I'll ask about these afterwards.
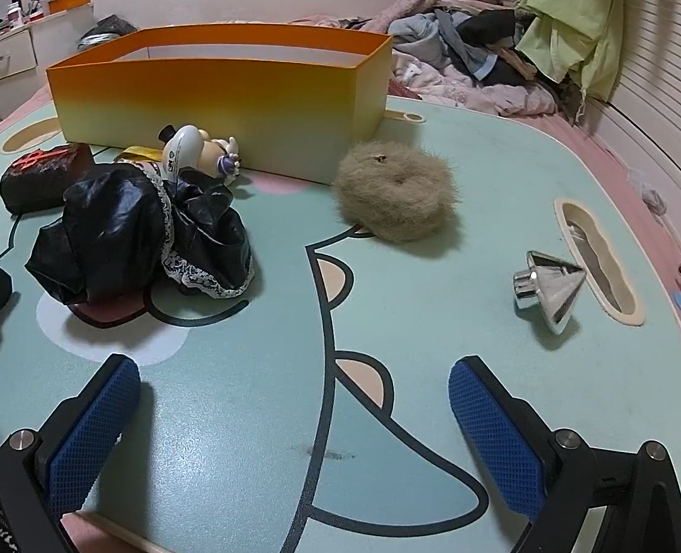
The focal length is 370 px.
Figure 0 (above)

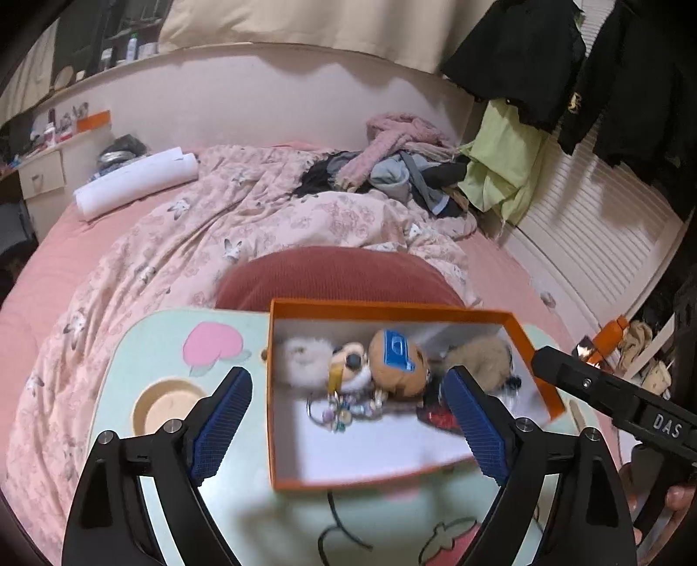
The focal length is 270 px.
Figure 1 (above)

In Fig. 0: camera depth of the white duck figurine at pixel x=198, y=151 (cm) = 17
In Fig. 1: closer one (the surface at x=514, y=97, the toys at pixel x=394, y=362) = toys at pixel x=394, y=362
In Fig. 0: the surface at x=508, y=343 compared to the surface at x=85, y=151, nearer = surface at x=508, y=343
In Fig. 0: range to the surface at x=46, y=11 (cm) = 82
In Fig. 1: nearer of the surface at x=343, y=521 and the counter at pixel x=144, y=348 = surface at x=343, y=521
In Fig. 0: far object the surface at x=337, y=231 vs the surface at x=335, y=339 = surface at x=337, y=231
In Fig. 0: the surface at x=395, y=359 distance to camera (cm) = 13
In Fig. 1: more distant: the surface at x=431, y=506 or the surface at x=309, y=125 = surface at x=309, y=125
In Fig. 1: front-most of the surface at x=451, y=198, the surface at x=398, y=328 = surface at x=398, y=328
